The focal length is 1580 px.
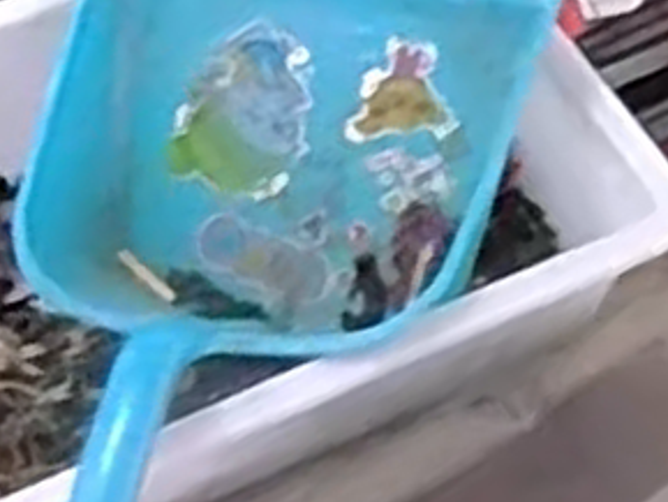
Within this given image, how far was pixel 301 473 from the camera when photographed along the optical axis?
74.4cm

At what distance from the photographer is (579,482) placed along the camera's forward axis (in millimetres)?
765

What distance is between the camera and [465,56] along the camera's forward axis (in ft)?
2.415

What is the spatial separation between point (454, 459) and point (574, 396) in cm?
7.0

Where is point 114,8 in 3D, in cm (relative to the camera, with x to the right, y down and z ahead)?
(-10.6, -11.7, 76.1)

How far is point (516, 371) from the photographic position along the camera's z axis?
772mm

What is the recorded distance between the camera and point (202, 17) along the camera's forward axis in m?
0.762

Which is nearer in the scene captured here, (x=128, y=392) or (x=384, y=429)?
(x=128, y=392)

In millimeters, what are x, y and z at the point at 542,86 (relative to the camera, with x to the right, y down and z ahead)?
(95, -75, 719)

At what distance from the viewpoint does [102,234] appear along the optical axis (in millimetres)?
764

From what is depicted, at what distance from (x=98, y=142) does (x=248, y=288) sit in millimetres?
103

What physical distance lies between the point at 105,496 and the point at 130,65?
245 mm

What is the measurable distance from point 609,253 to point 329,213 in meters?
0.137

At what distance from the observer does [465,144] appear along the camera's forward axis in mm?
734

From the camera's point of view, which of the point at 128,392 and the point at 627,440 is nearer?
the point at 128,392

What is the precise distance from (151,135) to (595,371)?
246 mm

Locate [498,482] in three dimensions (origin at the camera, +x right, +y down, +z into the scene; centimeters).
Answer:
(7.9, 11.2, 76.4)

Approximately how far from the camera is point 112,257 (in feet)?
2.501

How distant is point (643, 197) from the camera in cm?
69.6

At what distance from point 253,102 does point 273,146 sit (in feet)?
0.078
